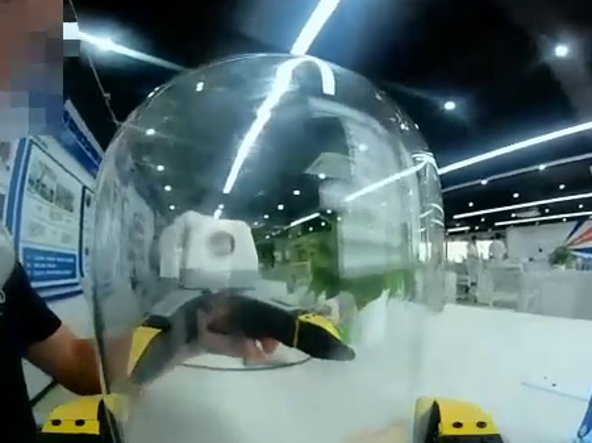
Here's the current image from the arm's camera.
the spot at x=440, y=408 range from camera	0.08 m.
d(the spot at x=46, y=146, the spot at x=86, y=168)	1.02 m.
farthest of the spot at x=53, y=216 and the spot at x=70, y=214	The spot at x=70, y=214.
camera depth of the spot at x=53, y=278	1.66 m.
